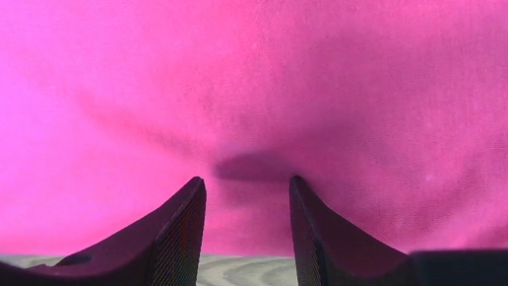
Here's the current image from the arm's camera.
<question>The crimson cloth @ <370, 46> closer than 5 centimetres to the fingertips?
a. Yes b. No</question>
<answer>b. No</answer>
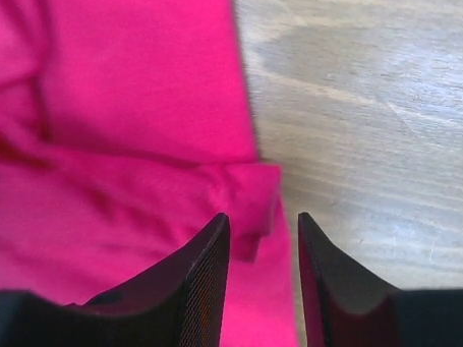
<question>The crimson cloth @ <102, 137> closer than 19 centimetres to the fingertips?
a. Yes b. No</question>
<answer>a. Yes</answer>
